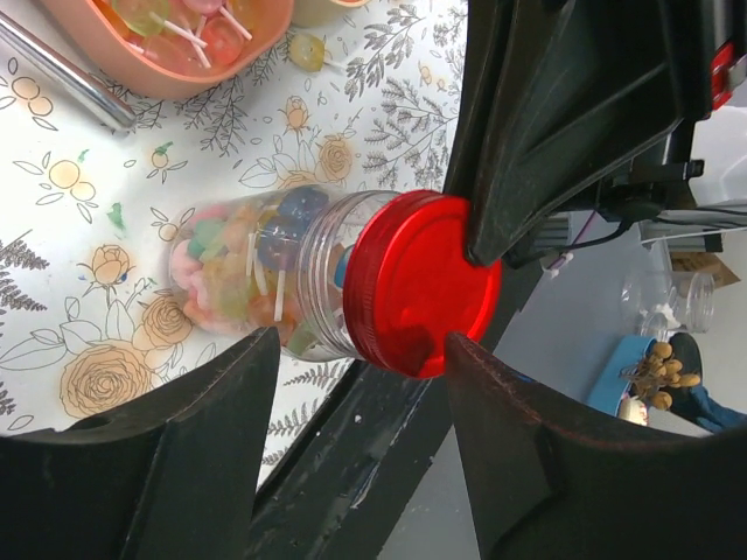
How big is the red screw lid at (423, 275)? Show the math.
Real span ≈ 5.7 cm
Opposite edges: (403, 372), (440, 195)
Span in the image = sqrt((440 - 403)^2 + (372 - 195)^2) = 181 px
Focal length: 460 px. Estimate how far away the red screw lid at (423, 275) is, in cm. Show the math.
Depth = focal length * real span / span in the image = 460 * 5.7 / 181 = 14.5 cm
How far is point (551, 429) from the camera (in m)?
0.070
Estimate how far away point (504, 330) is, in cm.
45.7
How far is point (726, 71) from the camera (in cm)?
13.3
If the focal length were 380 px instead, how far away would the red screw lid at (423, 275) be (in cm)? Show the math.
Depth = focal length * real span / span in the image = 380 * 5.7 / 181 = 12.0 cm
